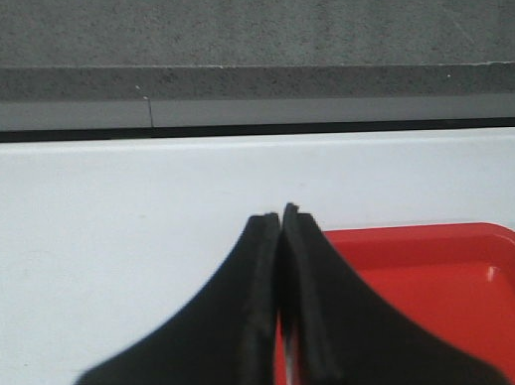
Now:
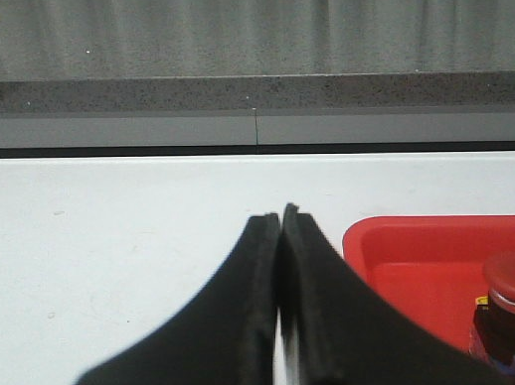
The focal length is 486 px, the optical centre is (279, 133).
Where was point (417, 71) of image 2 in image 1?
[311, 64]
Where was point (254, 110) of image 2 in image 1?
[144, 99]
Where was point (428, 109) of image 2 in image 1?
[321, 97]
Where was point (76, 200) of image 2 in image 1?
out of view
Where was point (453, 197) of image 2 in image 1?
[338, 191]
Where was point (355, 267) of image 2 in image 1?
hidden
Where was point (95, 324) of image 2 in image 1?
out of view
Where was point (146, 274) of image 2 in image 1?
[38, 305]
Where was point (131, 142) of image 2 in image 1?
[10, 128]
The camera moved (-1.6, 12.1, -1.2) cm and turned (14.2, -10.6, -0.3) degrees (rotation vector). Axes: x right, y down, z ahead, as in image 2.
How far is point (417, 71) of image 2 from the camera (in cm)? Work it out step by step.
Same point in image 1: (311, 64)
Lens distortion: small
With the camera's turn undone = (311, 64) rotated by (-14.2, 10.6, 0.3) degrees = (404, 186)
Shift in y = 186 - 71 = 115 px
Pixels from centre = 186 - 133 = 53 px
Depth = (focal length * move down - pixels from centre * move ahead) / shift = (486 * 12.1 - 53 * (-1.2)) / 115 = (5880.6 - (-63.6)) / 115 = 5944.2 / 115 = 51.7 cm
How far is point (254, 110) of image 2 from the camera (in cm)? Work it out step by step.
Same point in image 1: (144, 99)
Lens distortion: small
With the camera's turn undone = (144, 99) rotated by (-14.2, 10.6, 0.3) degrees = (236, 219)
Shift in y = 219 - 110 = 109 px
Pixels from centre = 219 - 133 = 86 px
Depth = (focal length * move down - pixels from centre * move ahead) / shift = (486 * 12.1 - 86 * (-1.2)) / 109 = (5880.6 - (-103.2)) / 109 = 5983.8 / 109 = 54.9 cm
